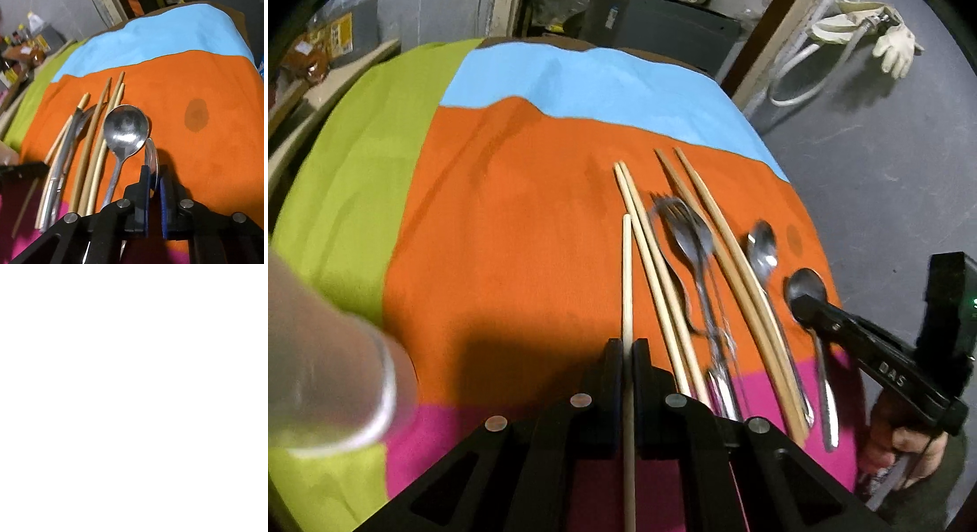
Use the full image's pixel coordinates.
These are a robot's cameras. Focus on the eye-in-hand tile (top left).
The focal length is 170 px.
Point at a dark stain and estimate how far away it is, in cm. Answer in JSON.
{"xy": [197, 114], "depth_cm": 13.9}
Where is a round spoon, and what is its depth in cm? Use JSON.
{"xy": [125, 127], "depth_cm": 14.6}
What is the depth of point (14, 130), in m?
0.297
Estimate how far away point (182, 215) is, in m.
0.071
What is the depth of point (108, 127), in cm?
14.9
